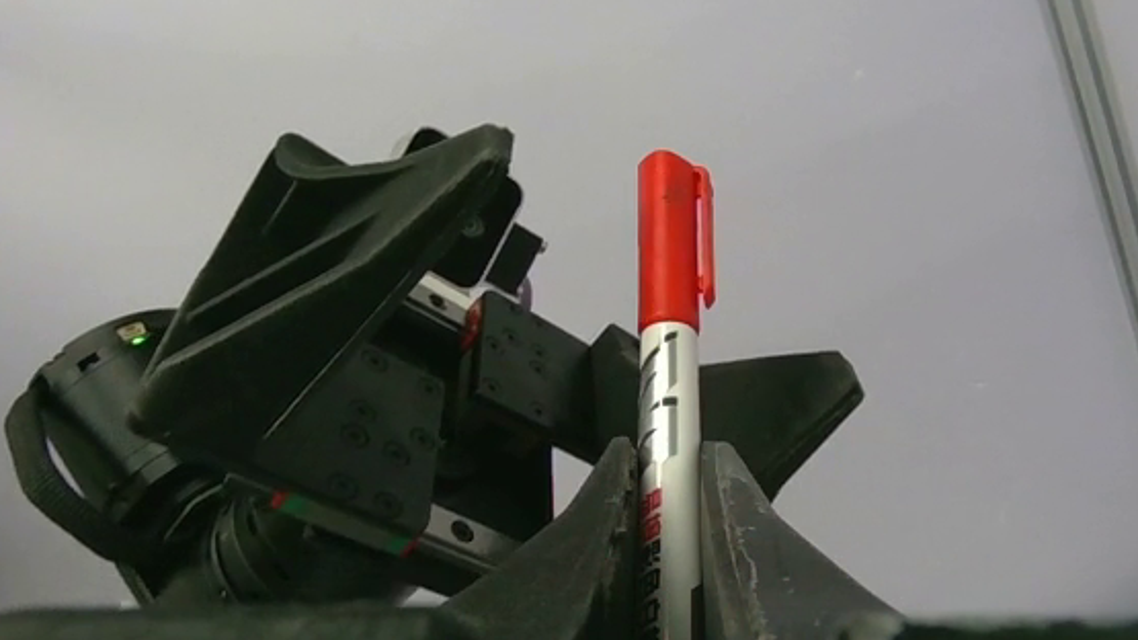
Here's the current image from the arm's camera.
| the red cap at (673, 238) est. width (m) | 0.014 |
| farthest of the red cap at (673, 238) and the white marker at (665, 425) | red cap |
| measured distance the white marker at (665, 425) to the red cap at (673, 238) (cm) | 3.8 |
